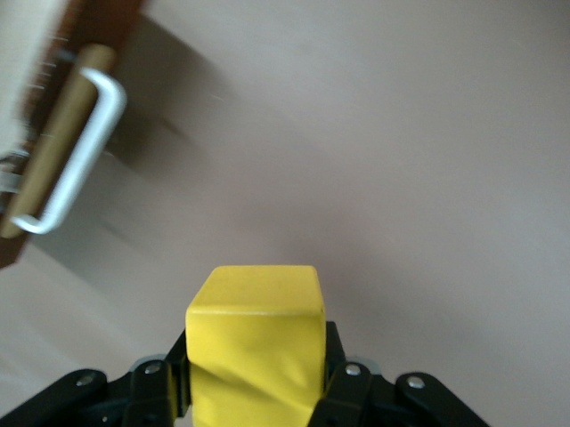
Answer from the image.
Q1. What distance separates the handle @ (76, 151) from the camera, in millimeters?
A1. About 330 millimeters

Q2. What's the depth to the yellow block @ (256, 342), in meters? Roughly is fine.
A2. About 0.12 meters

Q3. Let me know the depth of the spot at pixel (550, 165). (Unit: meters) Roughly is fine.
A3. About 0.39 meters

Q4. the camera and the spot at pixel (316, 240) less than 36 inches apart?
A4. Yes

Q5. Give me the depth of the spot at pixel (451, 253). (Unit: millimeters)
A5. About 426 millimeters

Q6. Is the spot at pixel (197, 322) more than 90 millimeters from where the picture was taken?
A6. Yes

